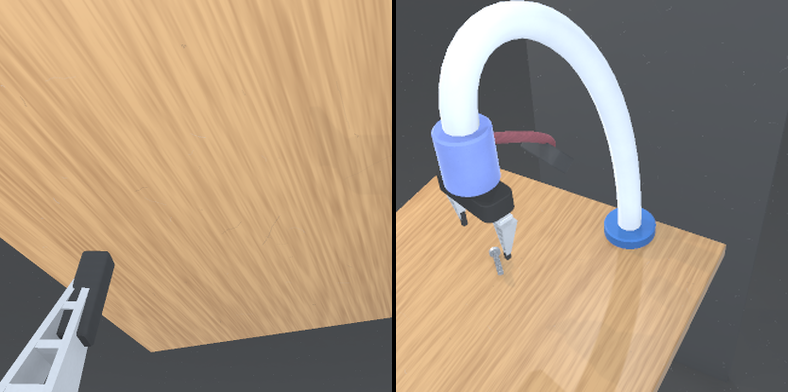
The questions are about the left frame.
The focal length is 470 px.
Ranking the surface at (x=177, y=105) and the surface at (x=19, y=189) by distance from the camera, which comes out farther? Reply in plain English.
The surface at (x=19, y=189) is further.

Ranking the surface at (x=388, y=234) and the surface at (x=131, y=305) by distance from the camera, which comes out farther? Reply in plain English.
The surface at (x=131, y=305) is further.

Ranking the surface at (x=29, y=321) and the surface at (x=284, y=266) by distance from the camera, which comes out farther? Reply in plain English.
The surface at (x=29, y=321) is further.

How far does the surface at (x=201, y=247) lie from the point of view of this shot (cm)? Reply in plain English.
Close to 48.2 centimeters.

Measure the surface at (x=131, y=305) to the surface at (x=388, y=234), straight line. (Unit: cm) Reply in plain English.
Around 31.9 centimeters, point to point.

